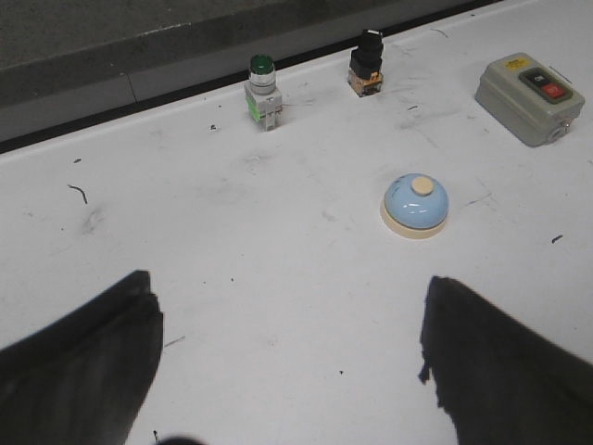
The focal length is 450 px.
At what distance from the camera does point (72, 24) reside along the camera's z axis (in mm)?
459

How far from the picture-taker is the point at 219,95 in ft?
1.774

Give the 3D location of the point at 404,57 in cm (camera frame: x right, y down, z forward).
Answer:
(13.9, -18.7, 59.2)

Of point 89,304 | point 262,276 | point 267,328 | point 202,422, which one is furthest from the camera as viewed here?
point 262,276

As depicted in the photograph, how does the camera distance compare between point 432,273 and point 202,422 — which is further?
point 432,273

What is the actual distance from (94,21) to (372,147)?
0.313m

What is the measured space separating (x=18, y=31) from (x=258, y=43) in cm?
24.5

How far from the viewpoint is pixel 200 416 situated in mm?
333

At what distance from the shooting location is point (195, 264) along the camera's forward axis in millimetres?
407

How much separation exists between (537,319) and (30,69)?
50.3cm

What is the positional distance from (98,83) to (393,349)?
389 millimetres

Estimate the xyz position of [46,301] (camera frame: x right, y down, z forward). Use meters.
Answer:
(-0.209, 0.083, 0.383)

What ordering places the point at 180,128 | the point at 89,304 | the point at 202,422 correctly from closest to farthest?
the point at 89,304
the point at 202,422
the point at 180,128

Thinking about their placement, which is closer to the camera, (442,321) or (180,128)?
(442,321)

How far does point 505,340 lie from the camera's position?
0.081 m

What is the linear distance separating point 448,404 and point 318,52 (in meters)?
0.547

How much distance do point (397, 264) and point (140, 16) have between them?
357 mm

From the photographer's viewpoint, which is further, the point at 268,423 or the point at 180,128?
the point at 180,128

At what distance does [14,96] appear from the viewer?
0.440 metres

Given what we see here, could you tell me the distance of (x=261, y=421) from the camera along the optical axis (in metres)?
0.331

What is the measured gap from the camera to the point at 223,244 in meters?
0.420

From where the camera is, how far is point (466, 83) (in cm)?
56.3

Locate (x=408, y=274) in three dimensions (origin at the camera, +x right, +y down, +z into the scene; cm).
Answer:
(9.9, 6.5, 40.5)
